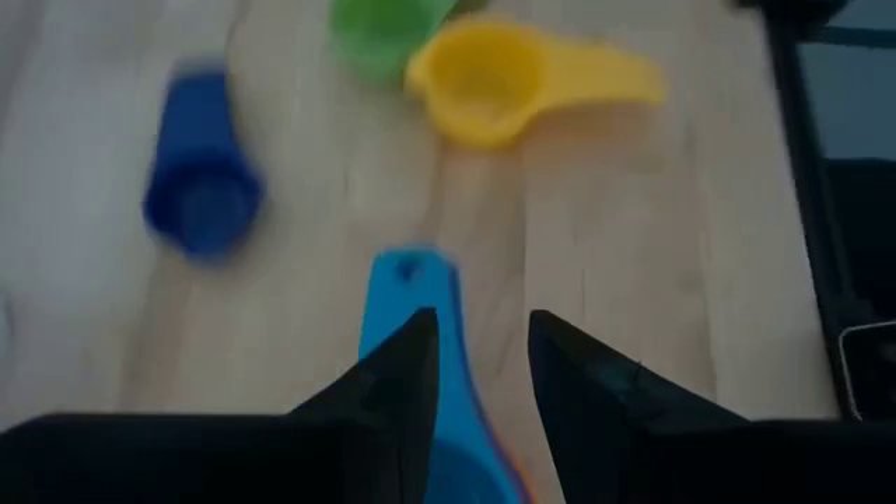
**Question:** Is the blue cup at (206,188) located on the left relative to the gripper in this image?
**Answer:** yes

**Question:** How far must I translate sideways so my jaws align with the green cup at (381,28)? Roughly is fine. Tell me briefly.
**Answer:** 2 inches left to line up with the green cup at (381,28).

**Question:** Camera distance of the blue cup at (206,188)? Roughly is fine. Tell me briefly.
**Answer:** Somewhere near 9 inches.

